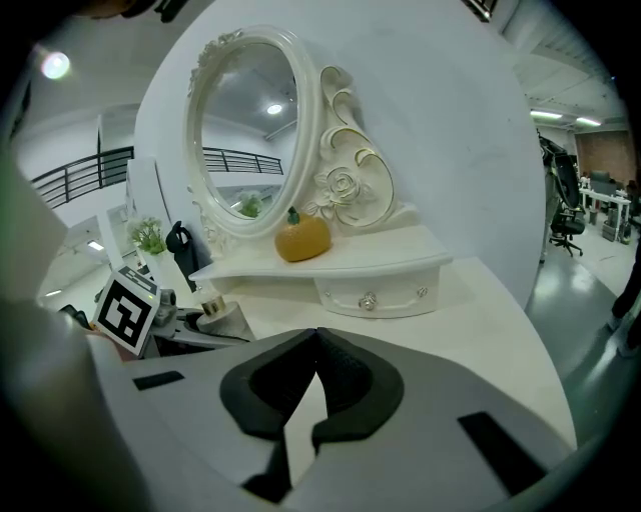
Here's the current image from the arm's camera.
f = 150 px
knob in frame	Yes.
